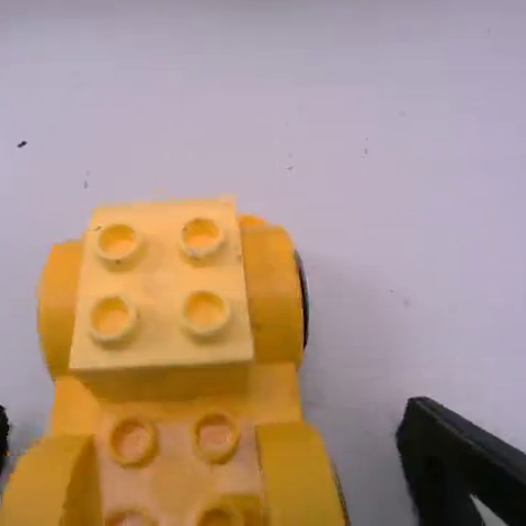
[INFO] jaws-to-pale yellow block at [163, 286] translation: 0.8 centimetres left, then 3.6 centimetres up, then 0.2 centimetres back
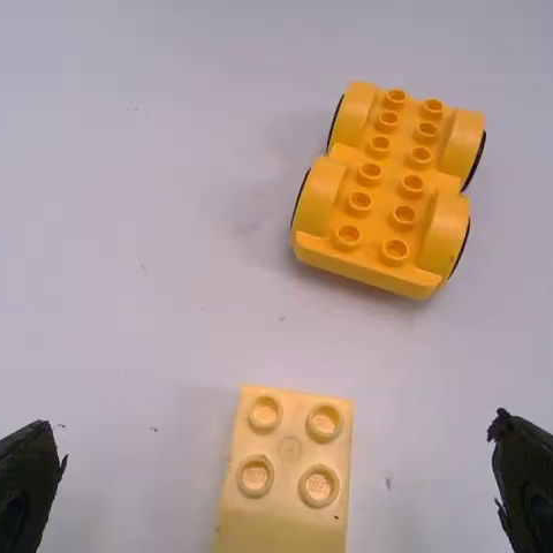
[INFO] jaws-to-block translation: 0.2 centimetres right, then 2.2 centimetres down, then 0.6 centimetres forward
